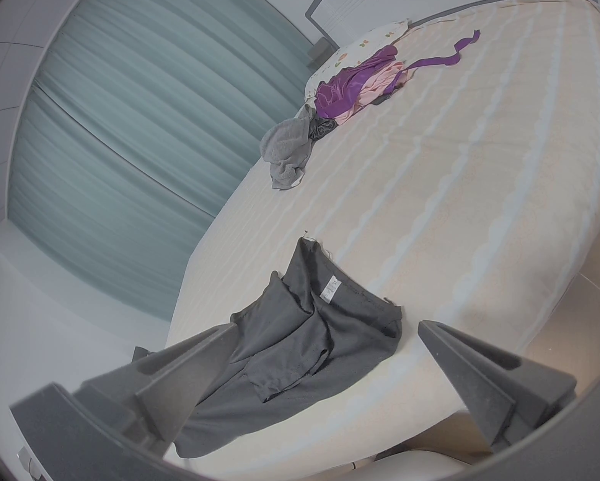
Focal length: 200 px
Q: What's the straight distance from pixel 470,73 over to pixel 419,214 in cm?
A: 30.5 cm
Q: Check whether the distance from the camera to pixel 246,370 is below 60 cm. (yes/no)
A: yes
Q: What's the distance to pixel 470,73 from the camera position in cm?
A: 19.6 cm
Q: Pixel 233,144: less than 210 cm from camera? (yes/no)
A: yes
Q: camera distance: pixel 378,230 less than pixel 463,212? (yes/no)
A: no
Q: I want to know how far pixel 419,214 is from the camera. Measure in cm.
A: 19.1 cm
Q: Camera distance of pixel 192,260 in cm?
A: 141.8 cm
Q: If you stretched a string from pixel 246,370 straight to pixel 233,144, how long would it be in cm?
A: 163.5 cm
